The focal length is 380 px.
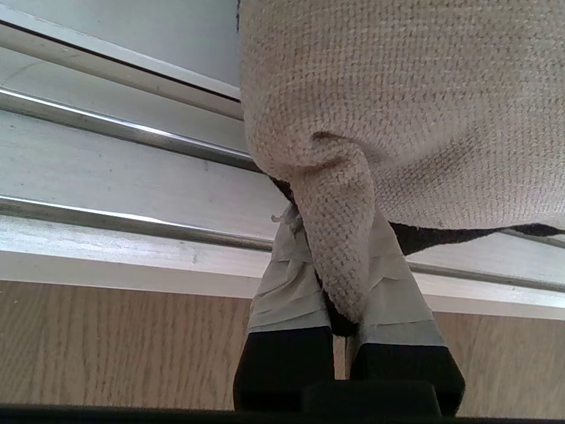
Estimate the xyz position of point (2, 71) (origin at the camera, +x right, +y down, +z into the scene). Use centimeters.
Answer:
(-11.7, -5.9, 16.6)

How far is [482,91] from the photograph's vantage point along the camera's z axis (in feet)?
0.35

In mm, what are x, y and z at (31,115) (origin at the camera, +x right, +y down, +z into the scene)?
(-110, -42, 172)

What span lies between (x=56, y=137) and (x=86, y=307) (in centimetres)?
12.1

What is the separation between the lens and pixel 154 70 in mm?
191

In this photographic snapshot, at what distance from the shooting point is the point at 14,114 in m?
0.17

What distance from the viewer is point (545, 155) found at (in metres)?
0.13

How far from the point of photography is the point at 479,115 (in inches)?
4.42

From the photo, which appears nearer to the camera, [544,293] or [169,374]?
[169,374]

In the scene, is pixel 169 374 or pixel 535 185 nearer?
pixel 535 185

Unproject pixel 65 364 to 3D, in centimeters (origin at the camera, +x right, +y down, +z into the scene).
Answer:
(-13.8, 9.7, 24.7)

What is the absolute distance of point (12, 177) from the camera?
0.562 feet

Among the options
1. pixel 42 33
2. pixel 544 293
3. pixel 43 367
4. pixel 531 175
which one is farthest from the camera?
pixel 544 293

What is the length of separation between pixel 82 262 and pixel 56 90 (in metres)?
0.08

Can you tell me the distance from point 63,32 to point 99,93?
0.092 ft

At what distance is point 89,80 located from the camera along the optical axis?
0.18 meters

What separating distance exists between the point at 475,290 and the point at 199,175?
250 mm

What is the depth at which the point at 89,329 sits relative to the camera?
25.2 cm

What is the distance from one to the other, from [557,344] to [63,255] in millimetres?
609

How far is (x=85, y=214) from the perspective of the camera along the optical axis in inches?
7.31

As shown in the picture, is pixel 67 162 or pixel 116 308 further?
pixel 116 308

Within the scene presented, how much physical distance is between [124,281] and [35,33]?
0.12 m

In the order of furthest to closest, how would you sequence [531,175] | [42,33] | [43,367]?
[43,367] > [42,33] > [531,175]
